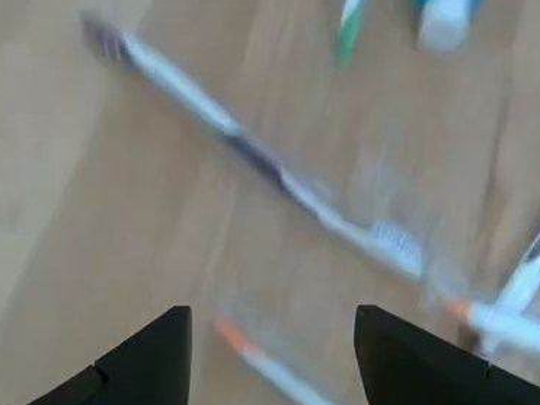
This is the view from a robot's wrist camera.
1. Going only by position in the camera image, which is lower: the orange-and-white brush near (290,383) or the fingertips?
The orange-and-white brush near (290,383).
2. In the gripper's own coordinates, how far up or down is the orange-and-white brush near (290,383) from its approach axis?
2.5 inches down.
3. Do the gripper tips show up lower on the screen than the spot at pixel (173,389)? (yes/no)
No.
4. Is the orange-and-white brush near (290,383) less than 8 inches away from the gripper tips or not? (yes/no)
Yes.
